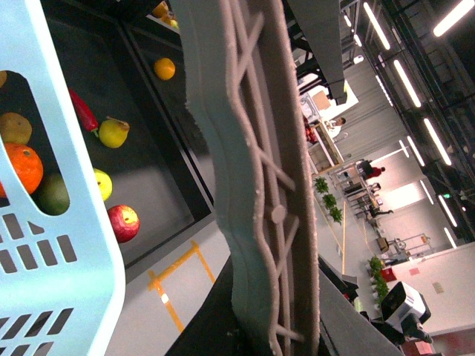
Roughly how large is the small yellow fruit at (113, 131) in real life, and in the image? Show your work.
Physical span ≈ 7.1 cm
Opposite edges: (108, 147), (117, 120)
Apparent span = √((117 - 108)² + (147 - 120)²) = 28 px
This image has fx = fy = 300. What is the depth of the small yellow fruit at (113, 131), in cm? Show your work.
Distance = focal length · physical span / apparent span = 300 · 7.1 / 28 = 76.1 cm
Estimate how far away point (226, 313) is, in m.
0.066
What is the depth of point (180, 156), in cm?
95.4
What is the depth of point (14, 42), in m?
0.194
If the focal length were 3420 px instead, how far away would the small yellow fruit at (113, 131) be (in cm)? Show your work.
Distance = focal length · physical span / apparent span = 3420 · 7.1 / 28 = 867.2 cm
